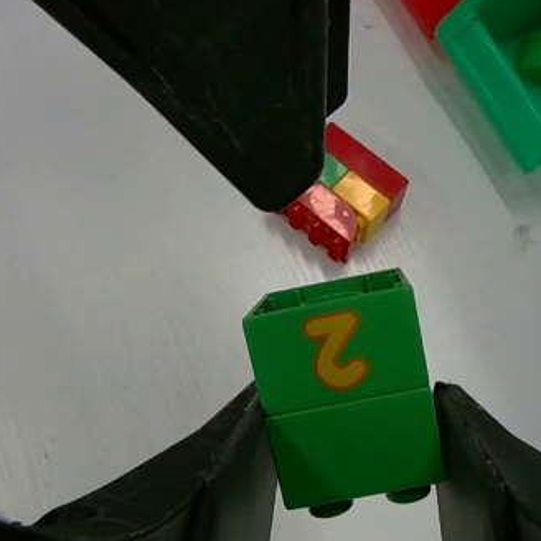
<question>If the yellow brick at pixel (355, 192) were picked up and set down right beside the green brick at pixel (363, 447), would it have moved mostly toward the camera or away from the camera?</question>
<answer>toward the camera</answer>
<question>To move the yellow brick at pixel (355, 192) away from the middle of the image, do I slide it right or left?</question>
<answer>right</answer>
